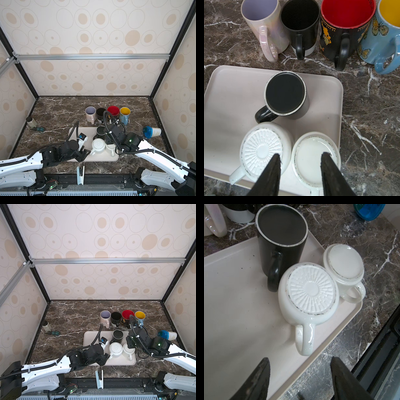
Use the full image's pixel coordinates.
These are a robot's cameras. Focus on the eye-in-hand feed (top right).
[INFO] forward gripper travel left to the inverted black mug at [285, 94]: 4.7 inches
[INFO] the inverted black mug at [285, 94] left/right of gripper: Left
